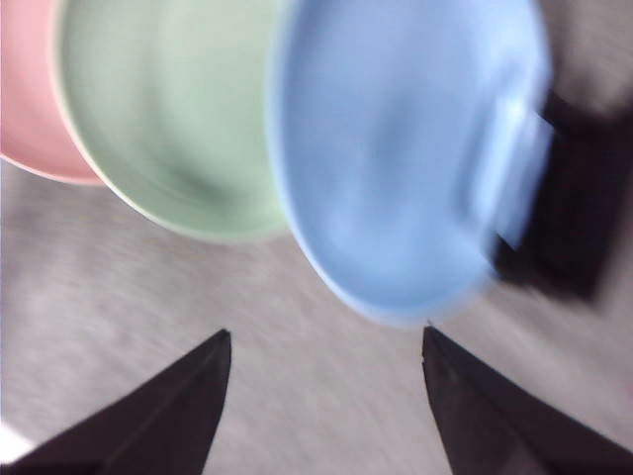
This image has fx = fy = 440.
The in-plane displacement between the gripper axis and the pink plate at column 36, row 142 amounts to 8.7 in to the left and 0.6 in up.
Measured sideways from the fingers, the position of the blue plate at column 407, row 133 is 1.9 in to the right.
In the gripper's forward direction, the gap from the tips to the pink plate at column 36, row 142 measures 9.5 in.
